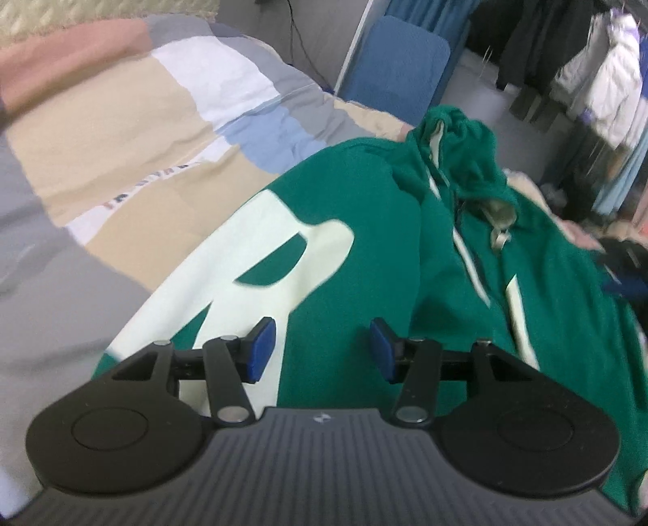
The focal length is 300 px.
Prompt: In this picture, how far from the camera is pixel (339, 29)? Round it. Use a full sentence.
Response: Pixel (339, 29) is at a depth of 41 inches.

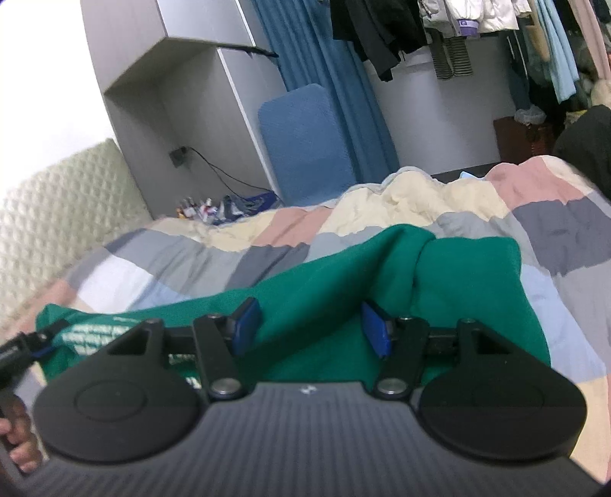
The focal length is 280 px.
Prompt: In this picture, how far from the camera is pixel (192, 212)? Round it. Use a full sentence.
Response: Pixel (192, 212) is at a depth of 55 inches.

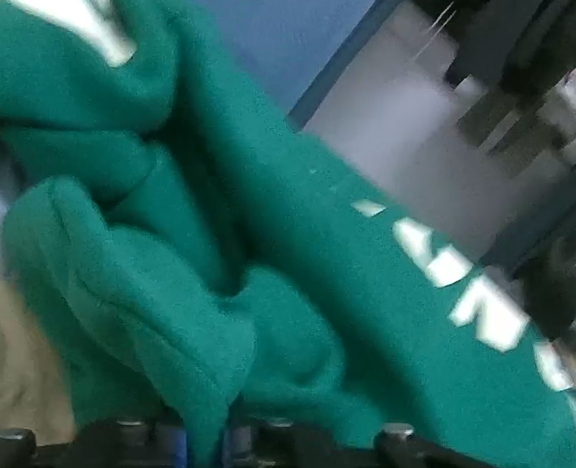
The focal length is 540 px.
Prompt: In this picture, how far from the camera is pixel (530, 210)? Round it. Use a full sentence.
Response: Pixel (530, 210) is at a depth of 93 inches.

